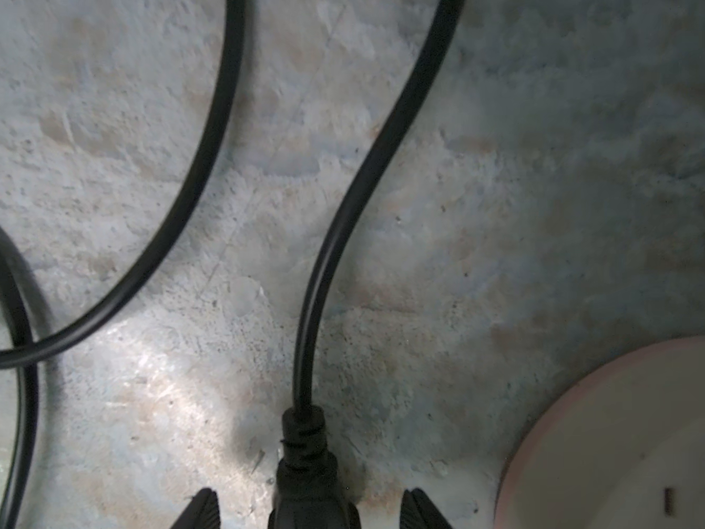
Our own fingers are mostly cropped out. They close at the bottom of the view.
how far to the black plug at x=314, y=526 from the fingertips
about 0.004 meters

